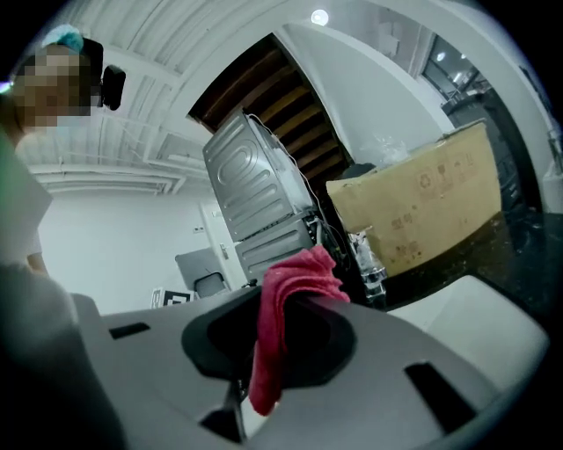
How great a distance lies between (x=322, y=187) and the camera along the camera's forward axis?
2.201 metres

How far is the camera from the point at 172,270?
5.074 feet

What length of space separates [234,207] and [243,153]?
34.5 centimetres

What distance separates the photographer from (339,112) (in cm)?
122.8

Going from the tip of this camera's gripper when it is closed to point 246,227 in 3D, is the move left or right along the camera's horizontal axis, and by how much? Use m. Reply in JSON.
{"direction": "left", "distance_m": 0.159}

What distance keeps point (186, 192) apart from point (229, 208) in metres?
2.042

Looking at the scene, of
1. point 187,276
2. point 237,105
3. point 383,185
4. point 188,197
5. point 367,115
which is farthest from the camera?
point 188,197

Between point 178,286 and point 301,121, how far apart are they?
268.8 centimetres

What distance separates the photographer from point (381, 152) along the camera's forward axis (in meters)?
0.916

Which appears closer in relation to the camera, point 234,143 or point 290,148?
point 234,143

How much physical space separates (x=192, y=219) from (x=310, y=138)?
7.514 feet

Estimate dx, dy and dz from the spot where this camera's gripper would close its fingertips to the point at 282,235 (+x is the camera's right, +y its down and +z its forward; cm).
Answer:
(5.1, 0.6, 58.1)

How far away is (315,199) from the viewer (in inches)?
38.16

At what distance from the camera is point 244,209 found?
78.2 cm

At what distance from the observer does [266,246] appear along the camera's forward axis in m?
0.740

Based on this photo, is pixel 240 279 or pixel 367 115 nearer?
pixel 367 115

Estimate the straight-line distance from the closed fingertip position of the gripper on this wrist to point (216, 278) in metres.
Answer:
2.123

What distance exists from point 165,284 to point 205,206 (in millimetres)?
1603

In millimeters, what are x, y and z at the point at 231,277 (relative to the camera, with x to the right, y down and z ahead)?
(-786, 994, 2307)

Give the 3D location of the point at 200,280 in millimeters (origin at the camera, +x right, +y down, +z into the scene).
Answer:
(-1039, 801, 1642)

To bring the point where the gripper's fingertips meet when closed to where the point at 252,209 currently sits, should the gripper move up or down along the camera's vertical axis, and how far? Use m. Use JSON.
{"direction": "up", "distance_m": 0.135}

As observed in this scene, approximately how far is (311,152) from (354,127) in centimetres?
74.9

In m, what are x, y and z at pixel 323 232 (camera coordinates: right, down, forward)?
(0.267, 0.047, 0.698)

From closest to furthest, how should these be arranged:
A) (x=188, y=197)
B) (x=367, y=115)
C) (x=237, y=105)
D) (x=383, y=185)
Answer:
(x=383, y=185)
(x=367, y=115)
(x=237, y=105)
(x=188, y=197)

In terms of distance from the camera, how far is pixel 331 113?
4.396 ft

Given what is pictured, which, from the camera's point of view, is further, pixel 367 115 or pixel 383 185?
pixel 367 115

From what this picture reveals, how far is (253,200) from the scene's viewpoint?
74.8 cm
